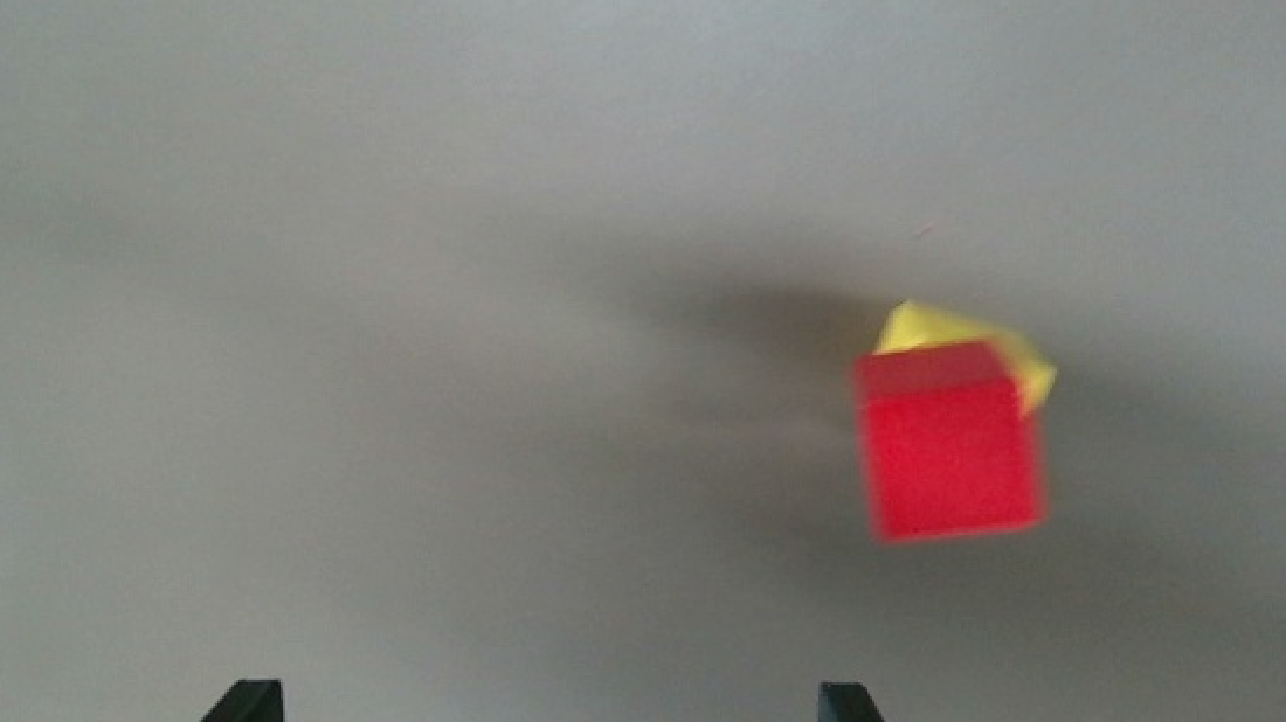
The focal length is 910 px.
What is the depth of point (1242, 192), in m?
0.33
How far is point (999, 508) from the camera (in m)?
0.28
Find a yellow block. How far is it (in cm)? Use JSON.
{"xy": [917, 325], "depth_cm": 35.0}
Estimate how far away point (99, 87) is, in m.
0.39
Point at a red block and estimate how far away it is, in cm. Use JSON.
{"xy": [948, 433], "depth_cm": 28.1}
